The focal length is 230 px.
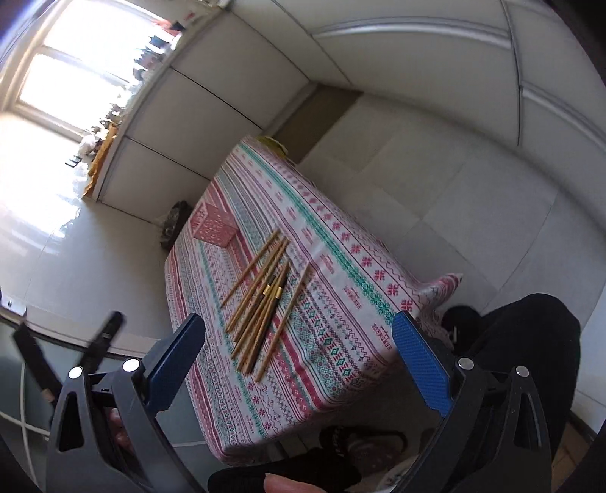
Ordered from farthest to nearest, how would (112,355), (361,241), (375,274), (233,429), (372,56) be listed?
(372,56), (112,355), (233,429), (361,241), (375,274)

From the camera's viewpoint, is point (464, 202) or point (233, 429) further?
point (464, 202)

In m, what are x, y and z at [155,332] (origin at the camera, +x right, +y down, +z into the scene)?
(-0.537, 0.302, 0.713)

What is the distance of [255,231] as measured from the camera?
51.7cm

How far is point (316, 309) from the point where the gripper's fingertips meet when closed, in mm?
226

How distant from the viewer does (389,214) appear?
0.657 metres

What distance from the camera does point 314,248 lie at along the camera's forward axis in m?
0.387

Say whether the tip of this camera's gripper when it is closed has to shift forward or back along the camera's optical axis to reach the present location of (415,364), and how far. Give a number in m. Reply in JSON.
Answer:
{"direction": "back", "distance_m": 0.047}

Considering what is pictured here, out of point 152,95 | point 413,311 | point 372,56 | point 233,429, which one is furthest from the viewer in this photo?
point 152,95

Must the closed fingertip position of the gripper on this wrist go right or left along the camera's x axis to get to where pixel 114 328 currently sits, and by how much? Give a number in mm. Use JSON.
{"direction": "left", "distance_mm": 179}

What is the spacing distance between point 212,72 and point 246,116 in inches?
12.52

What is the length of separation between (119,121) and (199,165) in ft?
2.787

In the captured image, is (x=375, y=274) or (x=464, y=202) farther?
(x=464, y=202)

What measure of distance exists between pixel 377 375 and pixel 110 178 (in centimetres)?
137.2

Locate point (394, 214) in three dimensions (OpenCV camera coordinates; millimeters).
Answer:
(283, -110, 646)

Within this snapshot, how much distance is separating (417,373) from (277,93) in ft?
4.376

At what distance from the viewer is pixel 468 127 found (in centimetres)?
51.2

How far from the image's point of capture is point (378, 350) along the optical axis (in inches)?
10.38

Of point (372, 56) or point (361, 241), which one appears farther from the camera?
point (372, 56)

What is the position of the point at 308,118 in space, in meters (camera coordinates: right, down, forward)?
(0.050, -0.692, 1.081)

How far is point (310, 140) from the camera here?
3.308ft

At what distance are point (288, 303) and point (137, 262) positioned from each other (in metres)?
0.889

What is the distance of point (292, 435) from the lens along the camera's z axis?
13.57 inches

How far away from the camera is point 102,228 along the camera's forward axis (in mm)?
829

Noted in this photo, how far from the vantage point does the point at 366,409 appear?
0.536 m

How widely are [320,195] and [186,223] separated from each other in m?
0.589

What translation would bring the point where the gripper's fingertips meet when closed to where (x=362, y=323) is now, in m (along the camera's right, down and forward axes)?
(0.082, 0.059, 0.163)
